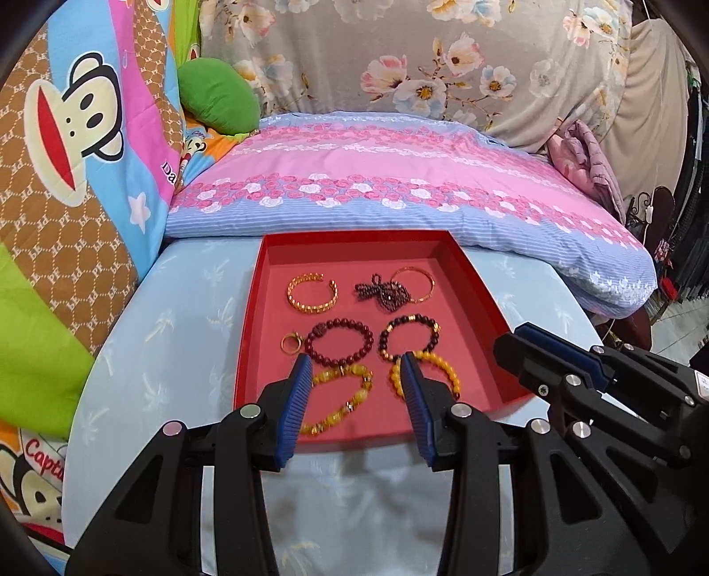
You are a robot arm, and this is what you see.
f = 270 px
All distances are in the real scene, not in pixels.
The point at (546, 311) lies at a distance from the point at (403, 91) of about ninety-eight centimetres.
The picture puts the point at (546, 311) at a depth of thirty-one centimetres.
Going straight from the point at (546, 158) to the point at (221, 167) covers one hundred twenty-seven centimetres.
The camera depth at the point at (546, 158) is ninety-one centimetres.
